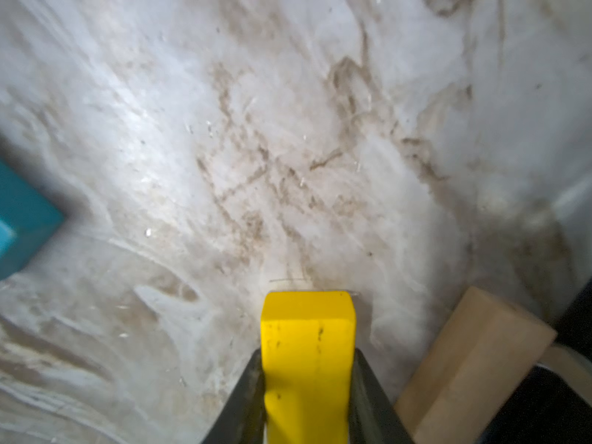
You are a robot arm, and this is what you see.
The tan block at (473, 361) sits 8.1 cm from the camera.
The depth at the spot at (279, 66) is 6.9 cm.
Measured from the camera, the spot at (106, 249) is 8.5 cm away.
Measured in 3D, the distance from the spot at (564, 170) to the tan block at (473, 361) is 6.5 cm.
Relative to the camera, the spot at (54, 113) sits at a depth of 7.4 cm.
From the lens, the spot at (509, 273) is about 8.6 cm away.
From the viewpoint of this photo, the spot at (564, 170) is 7.6 cm away.
